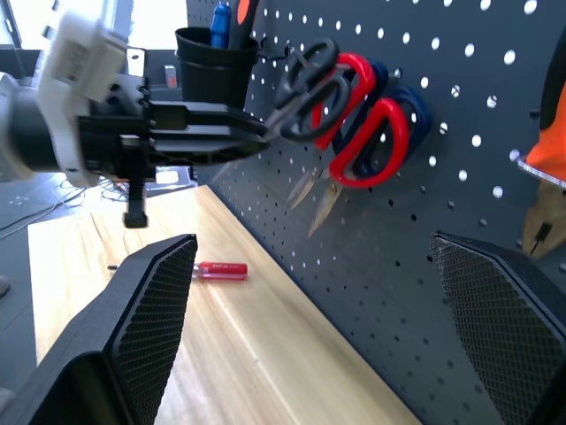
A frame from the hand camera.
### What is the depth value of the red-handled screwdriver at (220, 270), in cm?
45.1

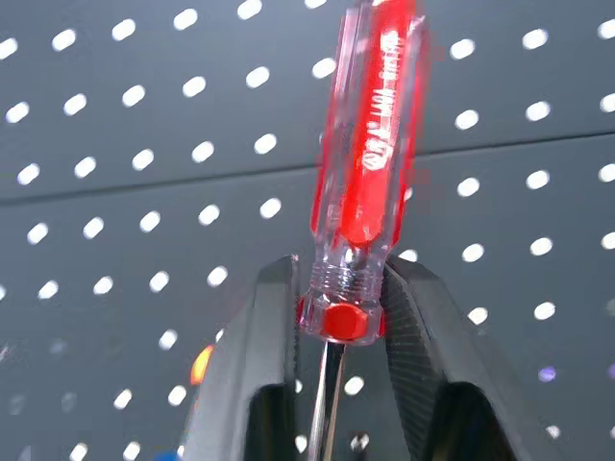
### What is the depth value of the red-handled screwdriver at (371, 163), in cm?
8.9

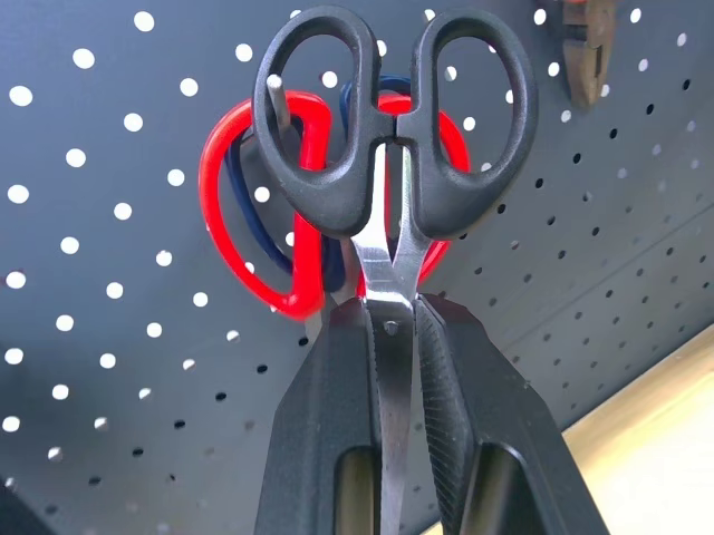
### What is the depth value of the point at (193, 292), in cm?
17.6

